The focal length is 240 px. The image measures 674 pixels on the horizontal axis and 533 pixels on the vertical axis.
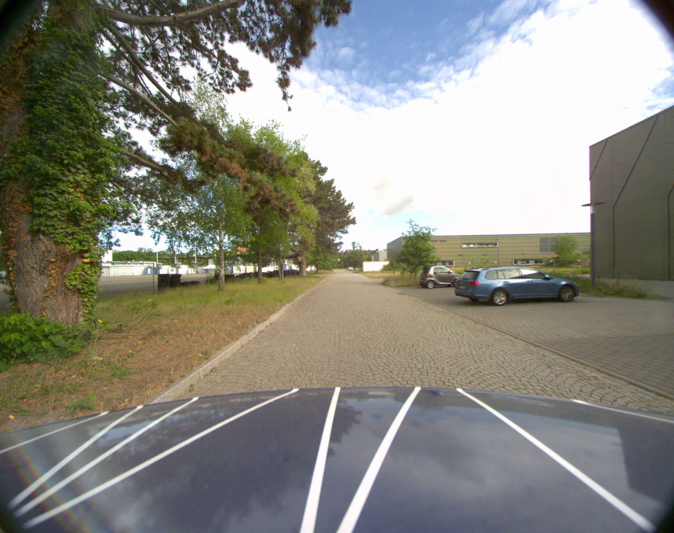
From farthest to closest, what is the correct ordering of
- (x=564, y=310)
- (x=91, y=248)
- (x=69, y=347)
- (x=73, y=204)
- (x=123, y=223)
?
(x=564, y=310) → (x=123, y=223) → (x=91, y=248) → (x=73, y=204) → (x=69, y=347)

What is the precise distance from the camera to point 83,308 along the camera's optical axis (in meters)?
3.81

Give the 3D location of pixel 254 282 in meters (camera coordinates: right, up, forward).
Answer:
(-7.15, -1.16, 20.20)

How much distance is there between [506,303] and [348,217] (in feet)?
69.4

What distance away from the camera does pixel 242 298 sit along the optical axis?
29.0 feet

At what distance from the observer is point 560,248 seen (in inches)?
2153

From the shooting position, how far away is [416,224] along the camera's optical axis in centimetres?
1968

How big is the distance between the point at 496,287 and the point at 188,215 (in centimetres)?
1599

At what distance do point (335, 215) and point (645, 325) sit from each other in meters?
22.0

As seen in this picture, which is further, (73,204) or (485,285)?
(485,285)

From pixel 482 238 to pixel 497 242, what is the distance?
4659 mm

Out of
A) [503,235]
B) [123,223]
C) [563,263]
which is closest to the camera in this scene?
[123,223]

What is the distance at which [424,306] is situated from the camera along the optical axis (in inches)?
404

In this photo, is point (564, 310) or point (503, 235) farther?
point (503, 235)

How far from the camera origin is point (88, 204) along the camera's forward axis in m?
3.80

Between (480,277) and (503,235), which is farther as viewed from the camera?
(503,235)

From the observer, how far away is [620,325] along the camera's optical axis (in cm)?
623

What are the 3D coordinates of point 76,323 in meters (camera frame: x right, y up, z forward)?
(-4.11, -0.85, 3.71)

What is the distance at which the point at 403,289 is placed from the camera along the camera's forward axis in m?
17.9

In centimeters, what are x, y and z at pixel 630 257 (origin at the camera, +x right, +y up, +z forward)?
(1900, 75, 1541)

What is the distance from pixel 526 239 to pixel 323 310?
84529 mm

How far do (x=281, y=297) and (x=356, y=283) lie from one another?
13107 millimetres

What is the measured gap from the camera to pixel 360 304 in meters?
10.6
